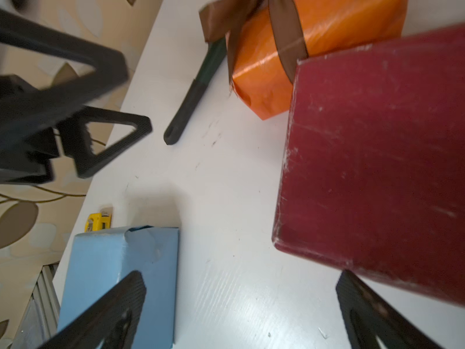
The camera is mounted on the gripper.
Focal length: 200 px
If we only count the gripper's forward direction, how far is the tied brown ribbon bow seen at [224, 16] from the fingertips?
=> Approximately 14.0 centimeters.
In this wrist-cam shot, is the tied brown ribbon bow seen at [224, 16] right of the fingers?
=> No.
